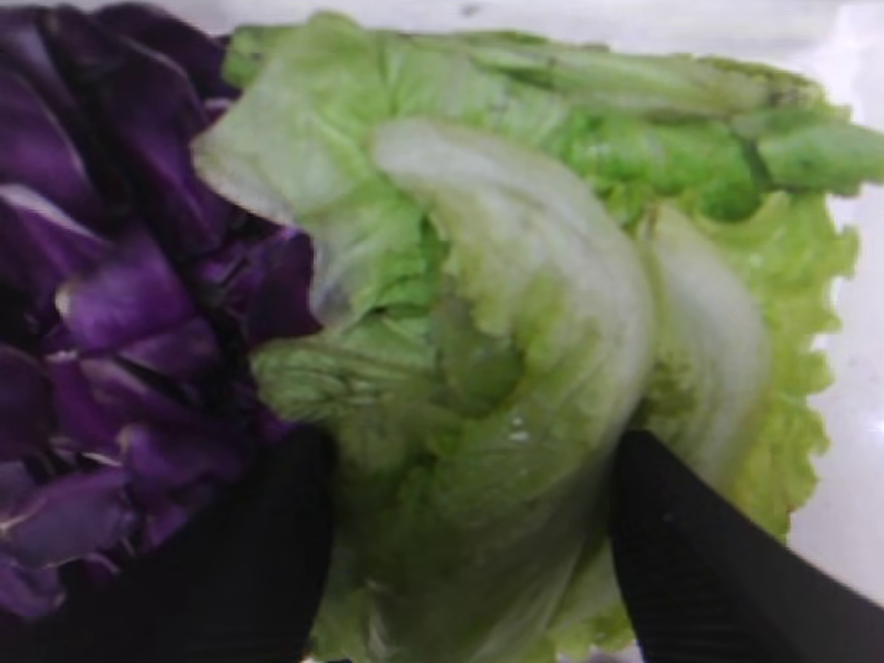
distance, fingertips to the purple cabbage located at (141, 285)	63 millimeters
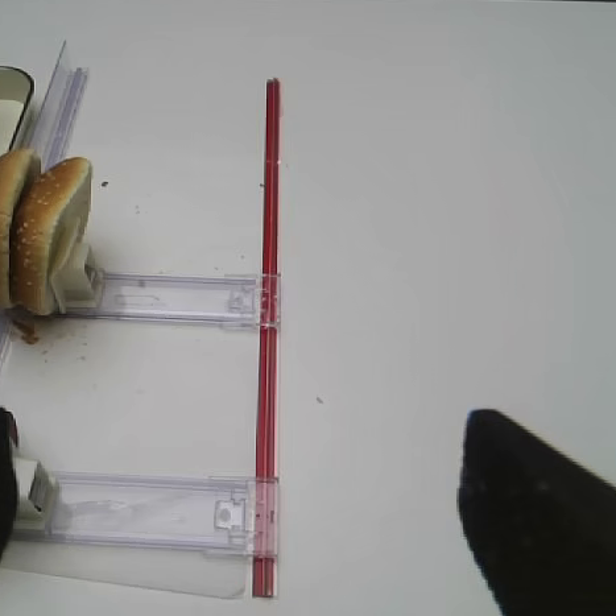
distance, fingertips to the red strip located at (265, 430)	243 millimeters
